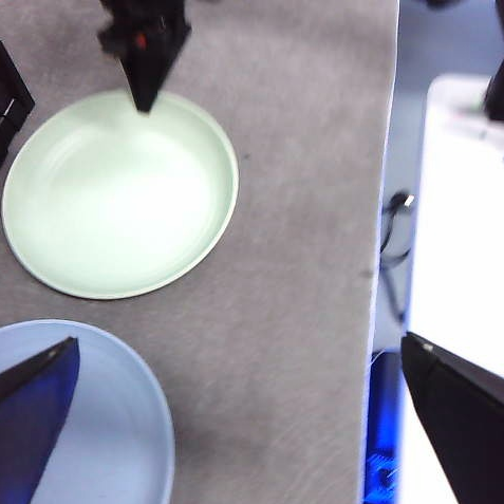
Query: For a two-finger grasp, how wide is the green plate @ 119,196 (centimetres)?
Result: About 20.8 cm.
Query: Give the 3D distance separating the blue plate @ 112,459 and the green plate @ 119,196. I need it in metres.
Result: ~0.225 m
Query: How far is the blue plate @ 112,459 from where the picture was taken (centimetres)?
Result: 33.5 cm from the camera.
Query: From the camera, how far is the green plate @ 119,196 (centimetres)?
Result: Its depth is about 44.2 cm.
